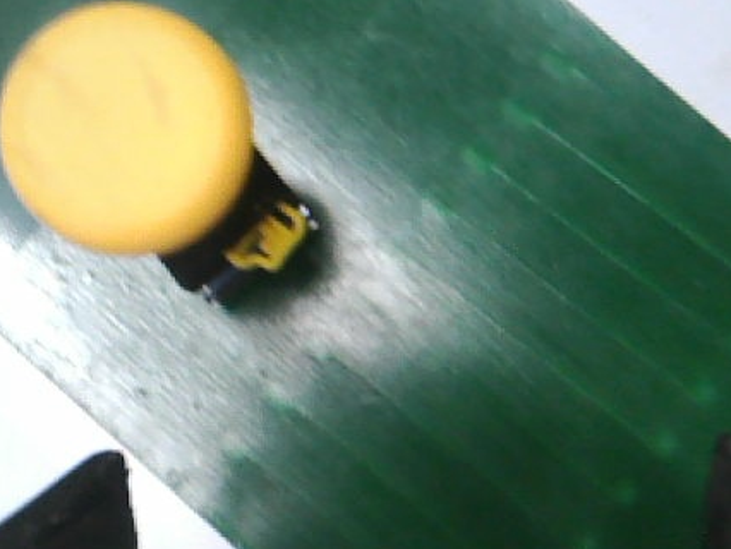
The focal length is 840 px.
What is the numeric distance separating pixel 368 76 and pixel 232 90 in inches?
3.88

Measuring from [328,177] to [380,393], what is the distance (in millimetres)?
52

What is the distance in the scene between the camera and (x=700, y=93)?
26.9cm

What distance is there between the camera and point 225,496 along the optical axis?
0.193m

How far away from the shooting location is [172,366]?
0.645 ft

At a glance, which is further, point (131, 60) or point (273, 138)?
point (273, 138)

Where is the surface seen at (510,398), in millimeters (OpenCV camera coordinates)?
(33, 29, 193)

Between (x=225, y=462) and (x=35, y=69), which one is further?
(x=225, y=462)

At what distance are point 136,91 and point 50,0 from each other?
118 millimetres

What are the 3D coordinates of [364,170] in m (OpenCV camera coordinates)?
(0.000, -0.024, 0.199)

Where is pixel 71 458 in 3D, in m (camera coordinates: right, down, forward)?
(-0.090, 0.056, 0.266)

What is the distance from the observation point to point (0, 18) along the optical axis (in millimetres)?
206

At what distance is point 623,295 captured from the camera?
0.194m

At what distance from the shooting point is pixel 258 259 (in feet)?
0.534

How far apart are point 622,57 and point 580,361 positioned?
7.2 cm

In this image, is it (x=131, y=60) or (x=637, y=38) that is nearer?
(x=131, y=60)

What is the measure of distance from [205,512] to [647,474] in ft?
0.331

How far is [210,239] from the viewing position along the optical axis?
0.458 ft

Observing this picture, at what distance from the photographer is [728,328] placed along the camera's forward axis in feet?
0.630

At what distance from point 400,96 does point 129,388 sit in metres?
0.092

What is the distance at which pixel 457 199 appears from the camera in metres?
0.198

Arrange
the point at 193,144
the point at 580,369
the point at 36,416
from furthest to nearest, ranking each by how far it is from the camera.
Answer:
the point at 36,416 → the point at 580,369 → the point at 193,144

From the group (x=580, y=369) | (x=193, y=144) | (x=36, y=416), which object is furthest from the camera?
(x=36, y=416)
